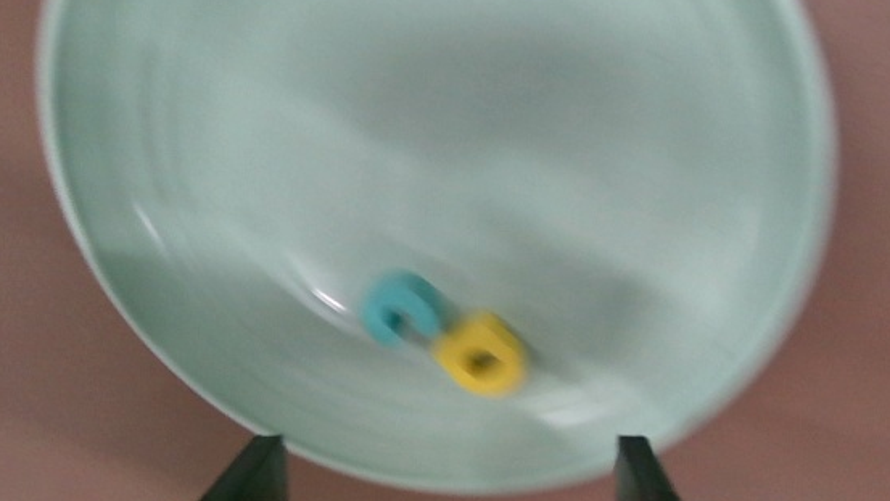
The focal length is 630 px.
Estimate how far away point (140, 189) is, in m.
0.181
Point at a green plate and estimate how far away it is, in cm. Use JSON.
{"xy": [436, 49], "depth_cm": 16.2}
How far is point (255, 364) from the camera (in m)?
0.204
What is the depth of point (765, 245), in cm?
15.9
